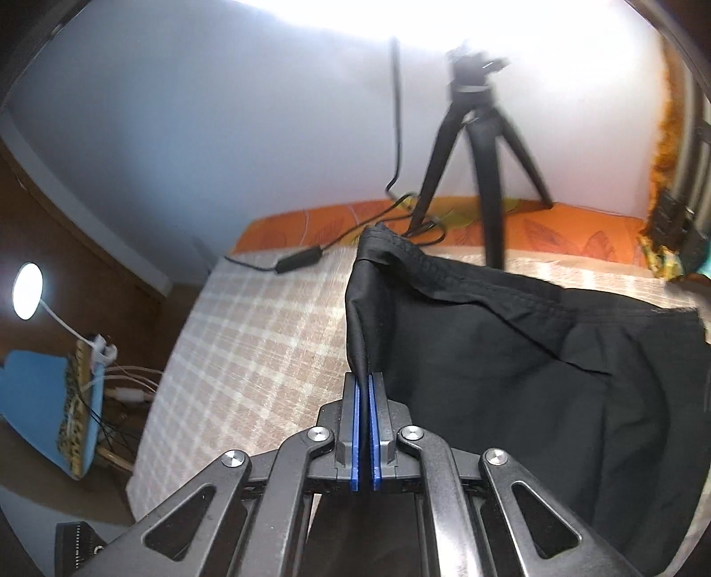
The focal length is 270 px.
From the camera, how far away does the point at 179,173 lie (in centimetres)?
41.0

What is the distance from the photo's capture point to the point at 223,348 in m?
0.33

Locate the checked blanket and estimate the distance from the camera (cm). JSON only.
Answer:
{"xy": [266, 337], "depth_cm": 29.3}

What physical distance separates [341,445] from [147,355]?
61.88 inches

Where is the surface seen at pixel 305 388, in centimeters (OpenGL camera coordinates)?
(-4.8, -7.3, -24.1)

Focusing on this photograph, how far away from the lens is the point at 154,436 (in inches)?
11.81

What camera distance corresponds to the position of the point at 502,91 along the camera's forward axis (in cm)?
14.6

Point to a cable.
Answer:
(303, 259)

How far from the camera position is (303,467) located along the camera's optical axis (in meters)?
0.06

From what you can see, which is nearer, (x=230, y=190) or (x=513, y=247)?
(x=513, y=247)

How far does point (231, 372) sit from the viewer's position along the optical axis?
30.0 centimetres

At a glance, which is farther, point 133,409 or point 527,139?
point 133,409

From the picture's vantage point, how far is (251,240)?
1.455ft

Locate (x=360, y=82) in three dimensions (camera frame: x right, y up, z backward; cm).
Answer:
(0.2, 20.6, -19.0)

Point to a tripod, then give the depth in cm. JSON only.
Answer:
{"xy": [481, 145], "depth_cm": 13.3}

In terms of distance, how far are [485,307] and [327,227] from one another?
0.24 m

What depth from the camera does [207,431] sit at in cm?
27.1

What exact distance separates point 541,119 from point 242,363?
0.39 m

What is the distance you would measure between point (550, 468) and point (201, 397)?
0.38 metres

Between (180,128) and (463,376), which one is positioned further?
(180,128)
